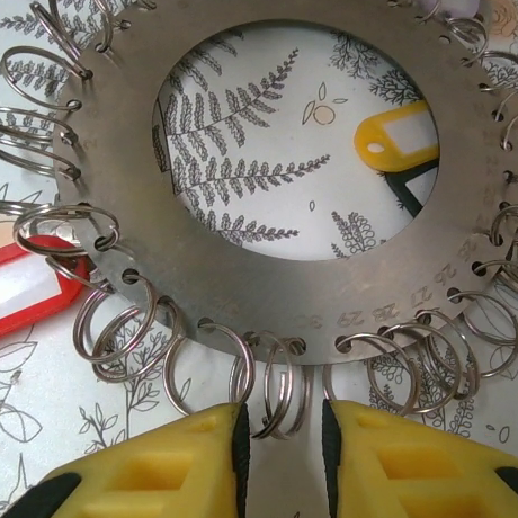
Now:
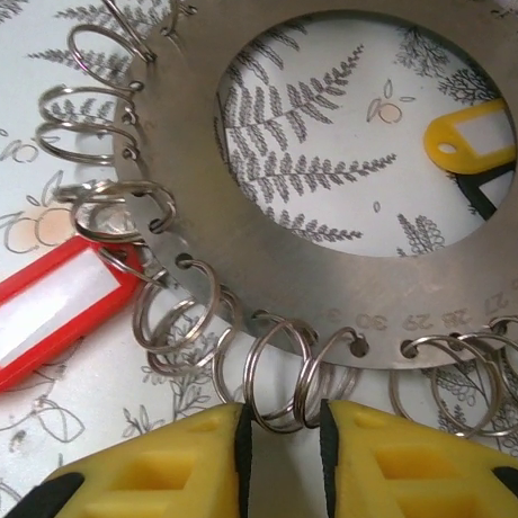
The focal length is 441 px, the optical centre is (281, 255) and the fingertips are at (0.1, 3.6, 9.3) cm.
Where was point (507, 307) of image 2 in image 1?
[431, 300]
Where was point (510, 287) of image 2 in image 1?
[434, 281]
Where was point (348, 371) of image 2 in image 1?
[288, 368]
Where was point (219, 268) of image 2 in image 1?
[163, 281]
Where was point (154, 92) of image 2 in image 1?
[92, 110]
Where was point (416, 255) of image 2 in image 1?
[348, 252]
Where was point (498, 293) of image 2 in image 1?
[423, 287]
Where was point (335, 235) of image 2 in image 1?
[273, 235]
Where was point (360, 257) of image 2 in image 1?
[297, 261]
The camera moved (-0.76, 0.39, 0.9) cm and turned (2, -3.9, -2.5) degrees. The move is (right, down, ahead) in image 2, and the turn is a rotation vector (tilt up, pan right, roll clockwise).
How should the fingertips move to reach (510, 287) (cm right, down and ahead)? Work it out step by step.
Same point in image 1: (434, 281)
Lens distortion: small
With the camera's turn undone = (434, 281) rotated by (-2, 3.9, 2.5) degrees = (467, 305)
Disparity in x = 467 - 510 = -43 px
Pixels from centre = 467 - 281 = 186 px
Depth = (focal length × move right - pixels from centre × move ahead) / disparity = (441 × (-0.76) - 186 × 0.9) / (-43) = (-335.16 - 167.4) / (-43) = -502.56 / (-43) = 11.7 cm
Right of the camera = (x - centre x) × depth / focal length = (510 - 281) × 11.7 / 441 = 6.1 cm
Down from the camera = (y - centre y) × depth / focal length = (287 - 255) × 11.7 / 441 = 0.8 cm
From the fingertips = (right, down, depth) - fingertips = (6.1, 0.8, 11.7) - (0.1, 3.6, 9.3) = (6.0, -2.8, 2.4) cm
Would closing now pinch that exact spot? no
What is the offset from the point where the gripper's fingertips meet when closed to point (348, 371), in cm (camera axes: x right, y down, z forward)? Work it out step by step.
Same point in image 1: (288, 368)
Lens distortion: small
With the camera's turn undone = (288, 368) rotated by (-2, 3.9, 2.5) degrees = (313, 386)
Disparity in x = 313 - 348 = -35 px
Pixels from centre = 313 - 281 = 32 px
Depth = (focal length × move right - pixels from centre × move ahead) / disparity = (441 × (-0.76) - 32 × 0.9) / (-35) = (-335.16 - 28.8) / (-35) = -363.96 / (-35) = 10.4 cm
Right of the camera = (x - centre x) × depth / focal length = (348 - 281) × 10.4 / 441 = 1.6 cm
Down from the camera = (y - centre y) × depth / focal length = (371 - 255) × 10.4 / 441 = 2.7 cm
From the fingertips = (right, down, depth) - fingertips = (1.6, 2.7, 10.4) - (0.1, 3.6, 9.3) = (1.5, -0.9, 1.1) cm
Would closing now pinch that exact spot? maybe
